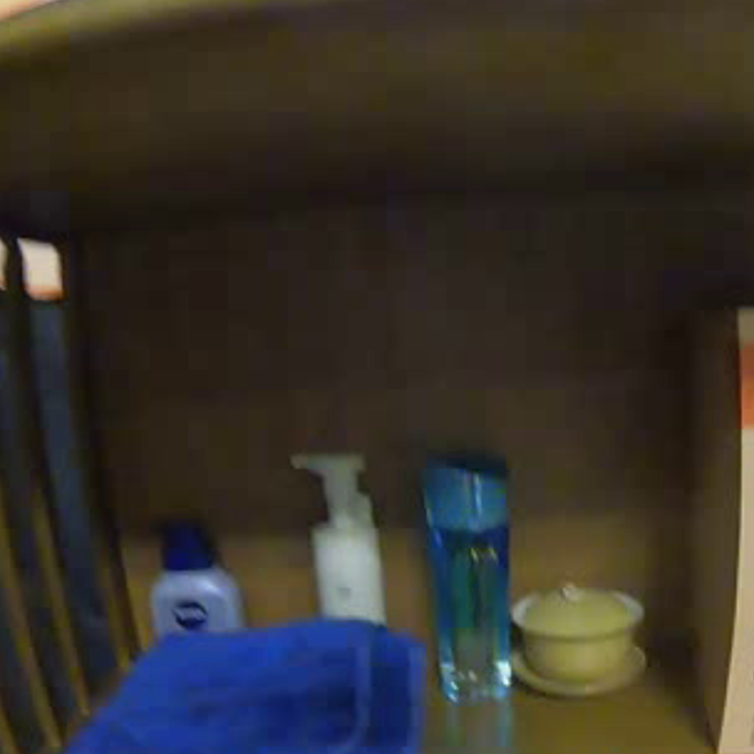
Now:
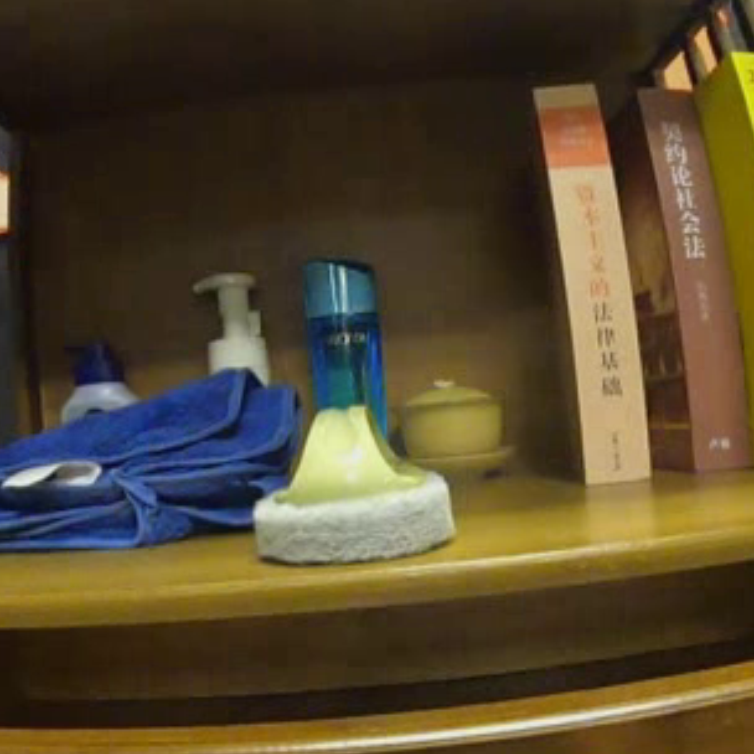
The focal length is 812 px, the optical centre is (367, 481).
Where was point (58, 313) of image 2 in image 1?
[134, 469]
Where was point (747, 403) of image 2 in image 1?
out of view
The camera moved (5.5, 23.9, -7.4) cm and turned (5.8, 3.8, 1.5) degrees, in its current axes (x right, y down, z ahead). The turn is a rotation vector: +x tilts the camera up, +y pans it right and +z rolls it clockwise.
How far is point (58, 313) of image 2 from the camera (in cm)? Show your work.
Match in image 1: (134, 469)
Lens distortion: too large to triangulate
Depth: about 70.8 cm
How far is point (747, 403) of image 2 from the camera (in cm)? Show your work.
Match in image 1: out of view, so can't triangulate
Depth: about 50.2 cm
